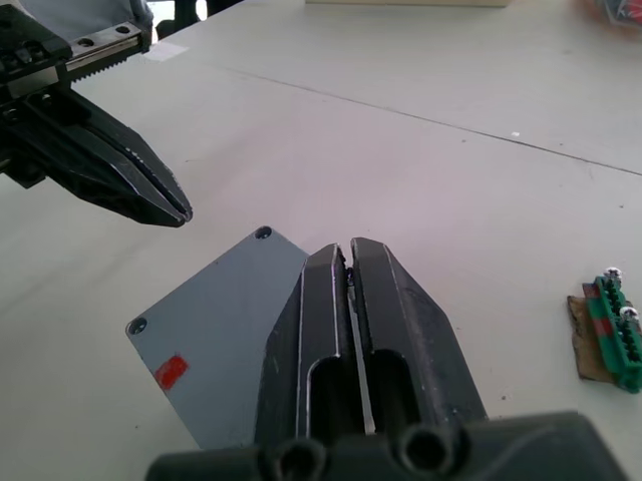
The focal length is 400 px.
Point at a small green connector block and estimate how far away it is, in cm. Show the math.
Position in the image: (618, 333)
Opposite edges: (601, 276), (636, 392)
Size in pixels = √((636 - 601)² + (392 - 276)²) = 121 px
Actual size ≈ 5.3 cm
Depth = focal length × actual size / size in pixels = 400 × 5.3 / 121 = 17.5 cm
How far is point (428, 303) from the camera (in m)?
0.07
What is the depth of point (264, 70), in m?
0.43
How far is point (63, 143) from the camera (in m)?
0.14
